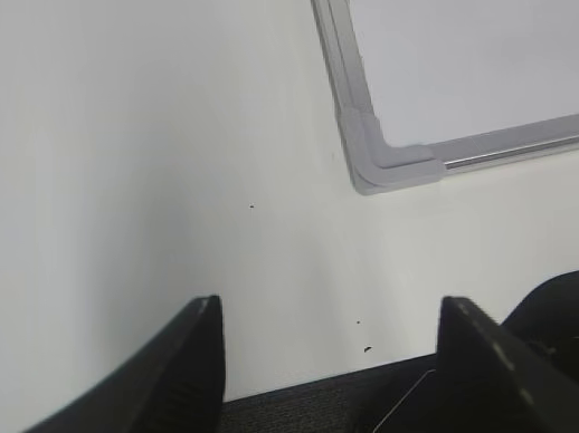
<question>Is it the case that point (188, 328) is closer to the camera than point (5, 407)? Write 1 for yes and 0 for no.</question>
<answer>1</answer>
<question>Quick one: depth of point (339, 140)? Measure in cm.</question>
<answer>31.4</answer>
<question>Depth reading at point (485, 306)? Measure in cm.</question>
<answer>29.4</answer>
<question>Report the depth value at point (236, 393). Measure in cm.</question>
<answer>29.3</answer>
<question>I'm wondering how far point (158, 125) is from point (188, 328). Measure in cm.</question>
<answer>23.9</answer>
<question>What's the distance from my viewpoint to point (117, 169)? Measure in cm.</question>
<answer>31.8</answer>
